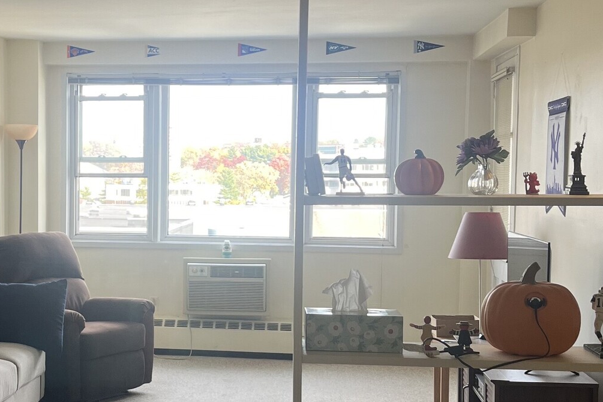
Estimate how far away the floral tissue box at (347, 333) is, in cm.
246.3
